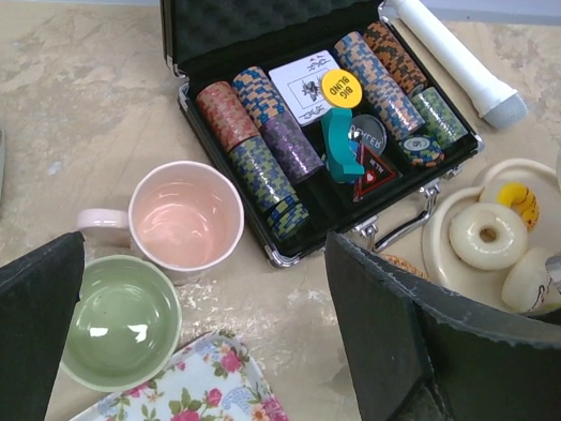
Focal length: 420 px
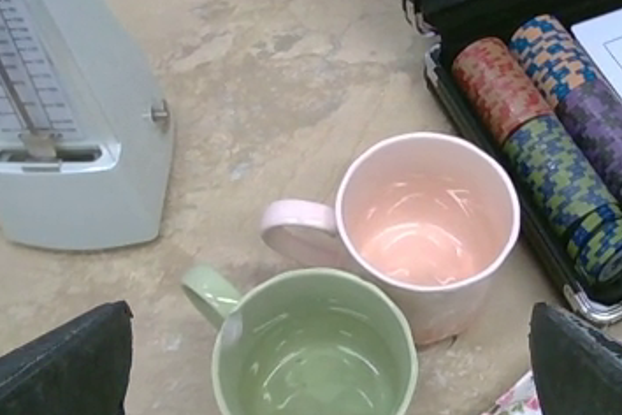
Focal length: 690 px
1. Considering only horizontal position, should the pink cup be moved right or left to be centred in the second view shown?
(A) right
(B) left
(B)
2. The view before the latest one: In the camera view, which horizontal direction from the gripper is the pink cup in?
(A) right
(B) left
(B)
